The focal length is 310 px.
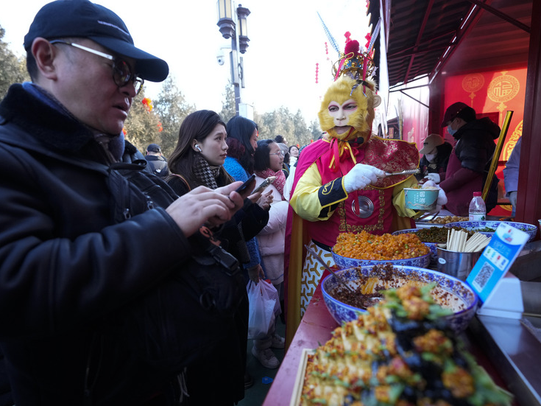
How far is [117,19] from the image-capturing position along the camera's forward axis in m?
1.14

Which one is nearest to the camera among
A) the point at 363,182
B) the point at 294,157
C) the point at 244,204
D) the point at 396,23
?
the point at 244,204

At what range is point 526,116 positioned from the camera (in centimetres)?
246

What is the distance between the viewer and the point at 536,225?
2407mm

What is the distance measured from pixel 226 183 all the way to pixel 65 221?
77.4 inches

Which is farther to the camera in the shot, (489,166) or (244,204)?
(489,166)

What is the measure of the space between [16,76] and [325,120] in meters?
16.4

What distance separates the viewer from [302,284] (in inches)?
100

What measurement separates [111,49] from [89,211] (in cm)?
55

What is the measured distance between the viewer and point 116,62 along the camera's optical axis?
108 cm

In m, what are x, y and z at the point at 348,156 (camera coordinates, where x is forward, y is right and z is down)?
(2.56, 0.64, -0.38)

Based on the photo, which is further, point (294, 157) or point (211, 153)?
point (294, 157)

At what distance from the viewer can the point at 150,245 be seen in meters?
0.85

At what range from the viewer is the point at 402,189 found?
8.27 feet

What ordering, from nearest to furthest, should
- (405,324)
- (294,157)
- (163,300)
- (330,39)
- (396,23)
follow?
(405,324) → (163,300) → (330,39) → (396,23) → (294,157)

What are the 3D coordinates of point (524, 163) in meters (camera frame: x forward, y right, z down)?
(2.49, 2.00, -0.31)

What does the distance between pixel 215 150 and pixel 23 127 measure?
1.69 metres

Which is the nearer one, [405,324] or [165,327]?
[405,324]

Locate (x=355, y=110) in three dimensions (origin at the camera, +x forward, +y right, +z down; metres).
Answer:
(2.41, 0.66, -0.71)

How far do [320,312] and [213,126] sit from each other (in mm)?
1814

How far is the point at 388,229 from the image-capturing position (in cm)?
253

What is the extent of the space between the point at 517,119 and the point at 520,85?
0.59 m

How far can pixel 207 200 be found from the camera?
1004 mm
